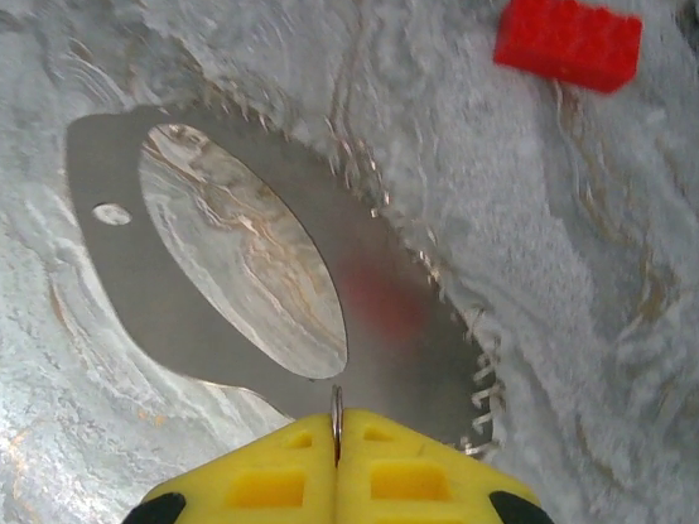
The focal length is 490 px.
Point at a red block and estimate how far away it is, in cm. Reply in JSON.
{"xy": [569, 37], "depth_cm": 22.9}
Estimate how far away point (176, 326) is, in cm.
21.0
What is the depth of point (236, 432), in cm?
20.7
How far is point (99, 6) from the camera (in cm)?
22.8
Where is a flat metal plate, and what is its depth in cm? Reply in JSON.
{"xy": [430, 340], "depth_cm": 22.1}
